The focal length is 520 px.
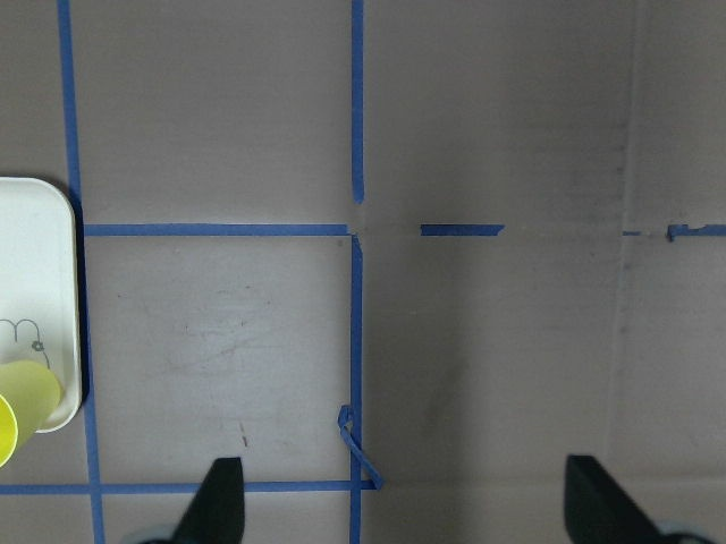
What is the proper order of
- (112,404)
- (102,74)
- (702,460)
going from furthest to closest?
(702,460) → (112,404) → (102,74)

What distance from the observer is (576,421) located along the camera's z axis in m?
0.49

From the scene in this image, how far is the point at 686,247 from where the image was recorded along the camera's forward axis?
47.4 centimetres

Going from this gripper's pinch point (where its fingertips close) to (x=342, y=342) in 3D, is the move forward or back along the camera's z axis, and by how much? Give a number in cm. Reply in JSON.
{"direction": "forward", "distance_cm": 31.2}

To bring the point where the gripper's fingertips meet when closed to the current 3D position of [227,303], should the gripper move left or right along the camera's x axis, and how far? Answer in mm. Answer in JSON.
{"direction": "left", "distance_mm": 136}

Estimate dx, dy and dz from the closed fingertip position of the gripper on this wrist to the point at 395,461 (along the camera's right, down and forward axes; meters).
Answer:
(0.014, 0.120, 0.330)

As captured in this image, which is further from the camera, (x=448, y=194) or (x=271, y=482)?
(x=271, y=482)

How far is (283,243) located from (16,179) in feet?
0.74

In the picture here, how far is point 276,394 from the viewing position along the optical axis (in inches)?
18.75

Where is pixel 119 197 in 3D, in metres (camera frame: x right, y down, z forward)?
(-0.211, -0.063, 0.446)

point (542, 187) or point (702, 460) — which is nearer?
point (542, 187)

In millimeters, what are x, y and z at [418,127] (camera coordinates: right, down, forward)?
(43, -123, 449)

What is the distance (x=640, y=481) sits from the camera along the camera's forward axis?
50.5 cm

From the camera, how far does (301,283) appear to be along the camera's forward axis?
46.3 centimetres

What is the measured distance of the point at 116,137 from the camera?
43.9 centimetres

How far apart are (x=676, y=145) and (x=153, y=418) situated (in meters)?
0.53

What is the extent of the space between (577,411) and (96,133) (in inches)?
19.43

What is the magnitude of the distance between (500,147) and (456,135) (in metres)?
0.04

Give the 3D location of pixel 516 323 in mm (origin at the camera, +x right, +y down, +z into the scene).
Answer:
(135, 47, 477)

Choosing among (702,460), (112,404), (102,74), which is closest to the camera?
(102,74)

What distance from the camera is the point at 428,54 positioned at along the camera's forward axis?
1.446 feet

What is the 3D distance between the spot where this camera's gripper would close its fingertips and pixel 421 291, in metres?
0.31

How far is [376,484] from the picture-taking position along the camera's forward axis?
49.1cm

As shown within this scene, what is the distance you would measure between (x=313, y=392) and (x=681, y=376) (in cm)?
34.4

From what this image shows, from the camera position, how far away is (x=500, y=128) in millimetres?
452

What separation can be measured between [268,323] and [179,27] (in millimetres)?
258

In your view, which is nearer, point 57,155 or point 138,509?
point 57,155
